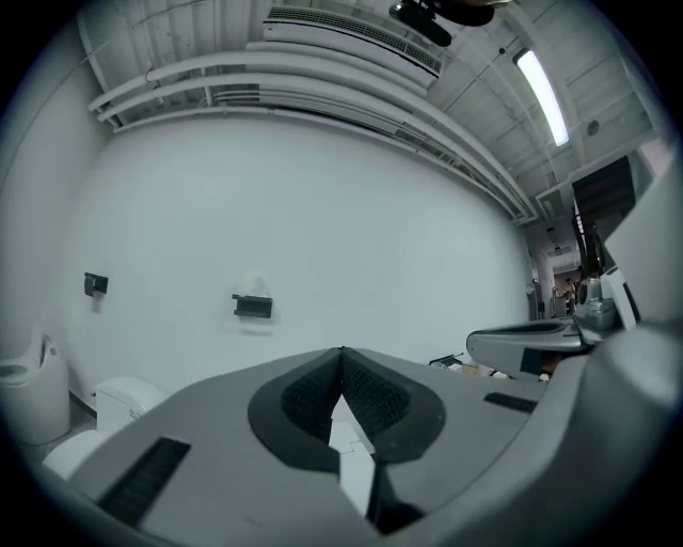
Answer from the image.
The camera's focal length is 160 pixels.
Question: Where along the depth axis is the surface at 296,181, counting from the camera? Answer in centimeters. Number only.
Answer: 93.6

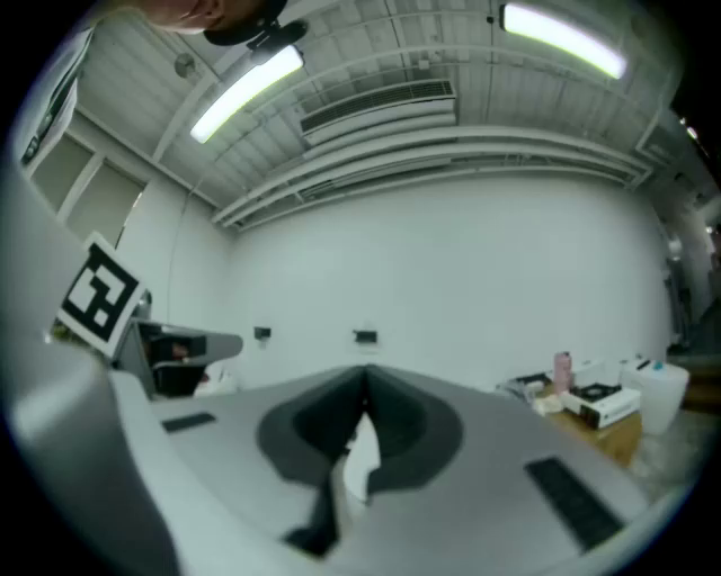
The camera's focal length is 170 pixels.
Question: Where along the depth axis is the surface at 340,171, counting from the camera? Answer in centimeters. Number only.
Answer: 149.3

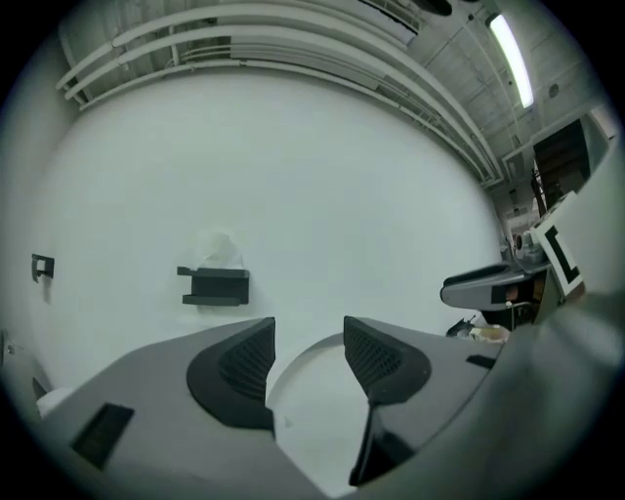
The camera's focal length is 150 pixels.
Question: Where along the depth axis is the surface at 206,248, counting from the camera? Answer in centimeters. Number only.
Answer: 31.1

